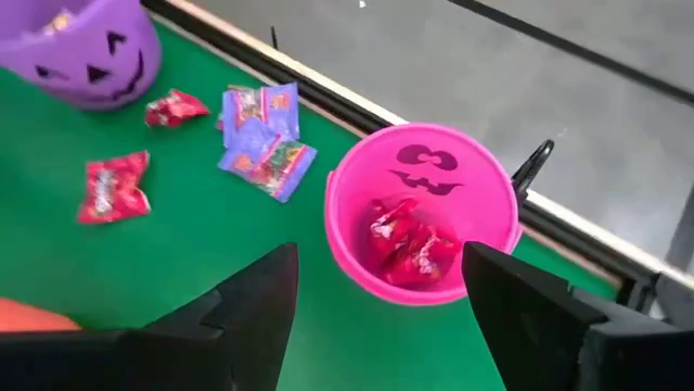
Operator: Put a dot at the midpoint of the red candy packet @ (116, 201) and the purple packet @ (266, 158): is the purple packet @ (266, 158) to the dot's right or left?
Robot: right
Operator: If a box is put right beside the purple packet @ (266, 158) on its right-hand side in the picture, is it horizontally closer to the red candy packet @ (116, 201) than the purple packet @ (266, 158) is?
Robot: no
